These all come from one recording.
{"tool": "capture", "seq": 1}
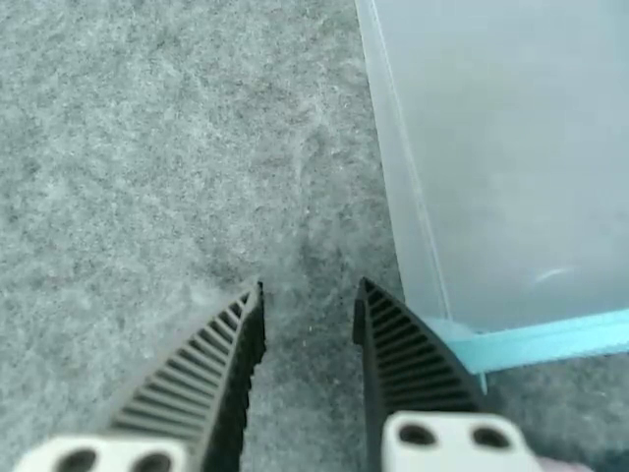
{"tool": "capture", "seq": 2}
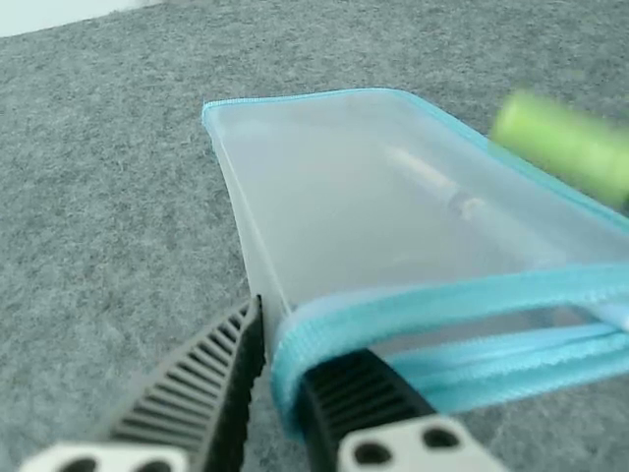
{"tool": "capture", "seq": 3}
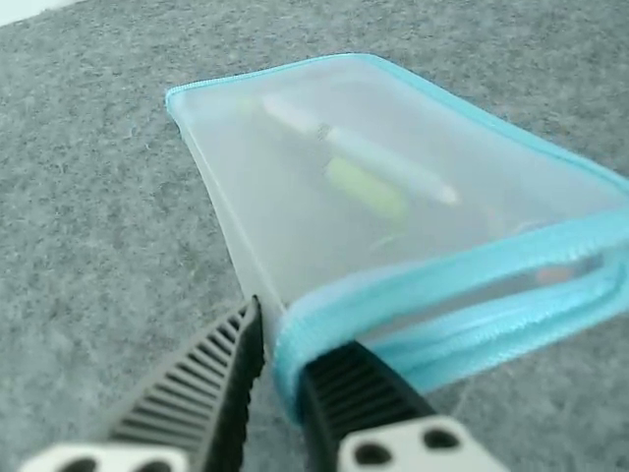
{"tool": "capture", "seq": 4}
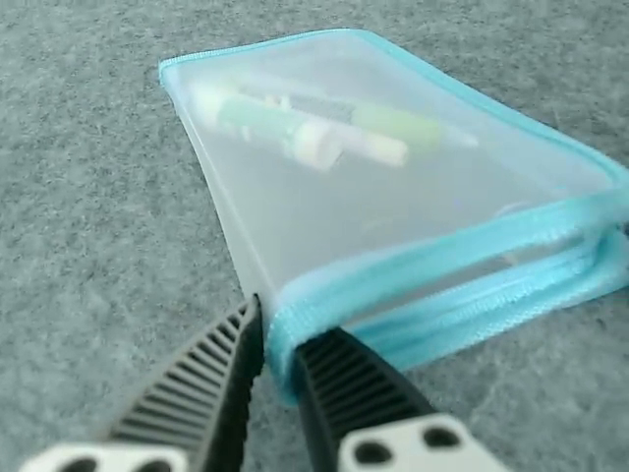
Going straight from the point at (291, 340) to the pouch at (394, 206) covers 10.3 cm.
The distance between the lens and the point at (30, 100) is 24.3 cm.
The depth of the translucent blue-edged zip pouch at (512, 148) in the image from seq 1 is 15.6 cm.
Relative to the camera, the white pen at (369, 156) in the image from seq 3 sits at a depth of 22.6 cm.
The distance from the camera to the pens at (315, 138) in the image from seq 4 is 22.1 cm.
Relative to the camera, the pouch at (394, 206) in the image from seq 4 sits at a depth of 19.1 cm.
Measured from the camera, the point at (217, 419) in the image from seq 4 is 8.3 cm away.
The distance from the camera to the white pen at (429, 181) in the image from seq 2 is 22.1 cm.
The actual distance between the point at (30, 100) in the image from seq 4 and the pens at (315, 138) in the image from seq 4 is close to 16.0 cm.
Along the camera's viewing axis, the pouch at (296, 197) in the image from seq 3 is 20.4 cm out.
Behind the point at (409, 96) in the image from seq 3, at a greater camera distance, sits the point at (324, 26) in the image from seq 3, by 4.7 cm.
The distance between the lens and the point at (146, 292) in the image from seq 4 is 18.9 cm.
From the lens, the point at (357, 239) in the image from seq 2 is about 20.2 cm away.
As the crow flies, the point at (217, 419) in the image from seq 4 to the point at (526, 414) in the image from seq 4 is 12.6 cm.
